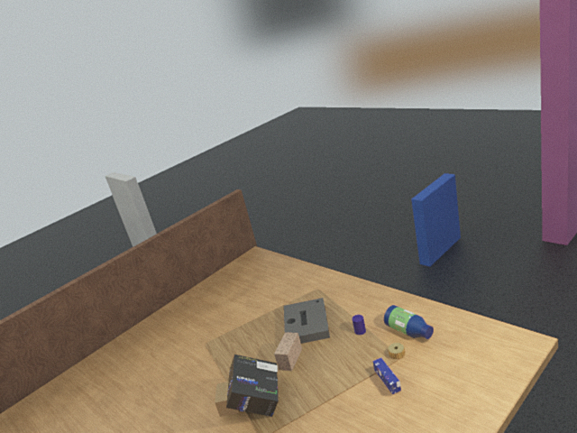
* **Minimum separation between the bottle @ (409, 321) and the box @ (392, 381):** 98 mm
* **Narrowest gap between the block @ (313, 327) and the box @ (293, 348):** 8 mm
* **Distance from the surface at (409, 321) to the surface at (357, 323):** 121 mm
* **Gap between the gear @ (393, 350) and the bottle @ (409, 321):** 32 mm
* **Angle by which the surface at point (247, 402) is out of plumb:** 0 deg
